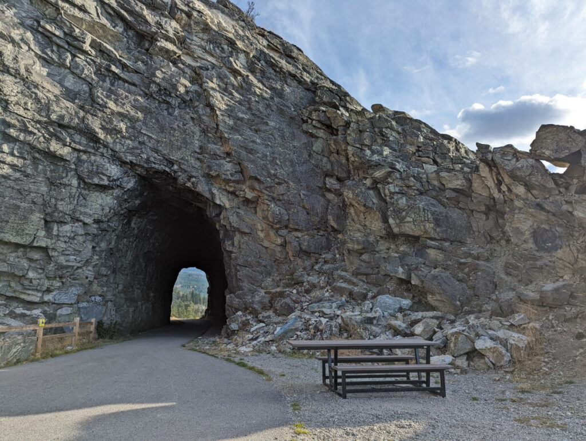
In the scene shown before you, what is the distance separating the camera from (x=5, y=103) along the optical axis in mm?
15891

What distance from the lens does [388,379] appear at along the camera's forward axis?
920cm

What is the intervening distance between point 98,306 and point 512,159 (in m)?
23.2

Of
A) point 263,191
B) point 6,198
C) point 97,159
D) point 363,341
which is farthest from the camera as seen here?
point 263,191

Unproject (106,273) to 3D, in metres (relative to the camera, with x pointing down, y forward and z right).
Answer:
(2.96, 18.98, -10.35)

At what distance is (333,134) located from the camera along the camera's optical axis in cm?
2444

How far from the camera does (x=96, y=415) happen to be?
548 cm

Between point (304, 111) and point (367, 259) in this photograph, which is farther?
point (304, 111)

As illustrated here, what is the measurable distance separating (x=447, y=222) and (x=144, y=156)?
692 inches

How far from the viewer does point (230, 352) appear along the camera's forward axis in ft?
47.1

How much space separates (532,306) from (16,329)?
1930cm

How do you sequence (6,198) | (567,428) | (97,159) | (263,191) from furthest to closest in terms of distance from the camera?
1. (263,191)
2. (97,159)
3. (6,198)
4. (567,428)

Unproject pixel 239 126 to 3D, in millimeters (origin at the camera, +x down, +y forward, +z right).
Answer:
(-6089, 22172, -3472)

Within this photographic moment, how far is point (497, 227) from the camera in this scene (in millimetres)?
18375

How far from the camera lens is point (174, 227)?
26.4m

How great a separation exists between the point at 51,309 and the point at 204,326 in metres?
16.8

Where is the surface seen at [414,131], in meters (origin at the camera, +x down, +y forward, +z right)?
(-5.96, 22.97, 8.17)

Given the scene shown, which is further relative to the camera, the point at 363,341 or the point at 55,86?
the point at 55,86

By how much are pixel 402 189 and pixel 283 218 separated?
745 cm

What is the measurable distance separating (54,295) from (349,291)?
14.8m

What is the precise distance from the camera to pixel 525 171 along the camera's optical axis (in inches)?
674

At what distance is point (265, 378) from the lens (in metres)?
9.11

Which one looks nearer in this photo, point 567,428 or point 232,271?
point 567,428
